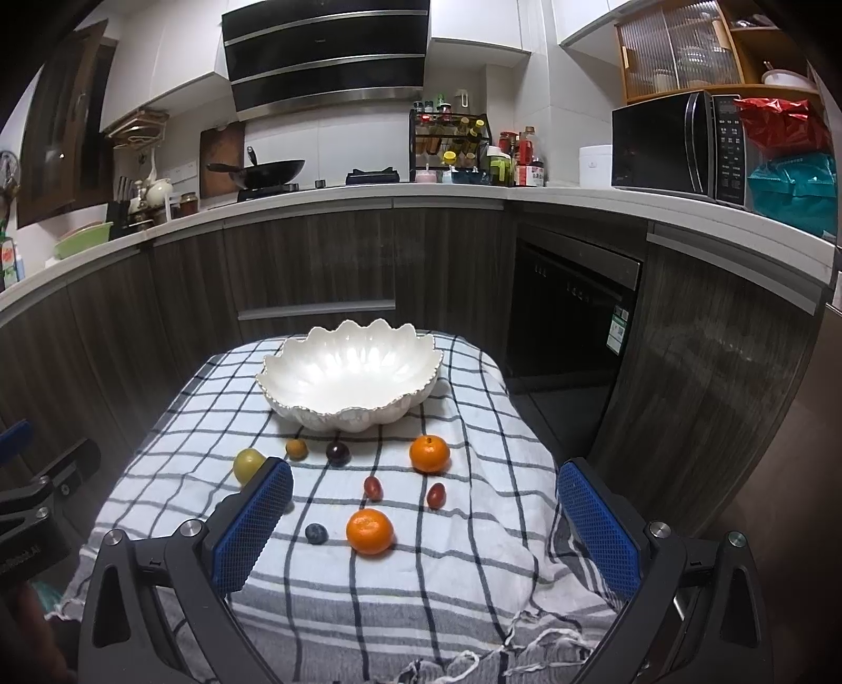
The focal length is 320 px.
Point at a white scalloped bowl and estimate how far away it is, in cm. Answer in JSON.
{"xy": [350, 371], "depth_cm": 56.3}
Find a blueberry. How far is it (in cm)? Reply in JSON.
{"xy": [316, 532], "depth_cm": 26.9}
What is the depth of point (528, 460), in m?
0.364
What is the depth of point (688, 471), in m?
0.331
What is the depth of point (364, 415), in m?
0.371
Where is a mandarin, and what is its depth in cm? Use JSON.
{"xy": [430, 454], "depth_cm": 34.9}
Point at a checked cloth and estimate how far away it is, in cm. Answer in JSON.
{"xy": [421, 594], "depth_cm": 22.3}
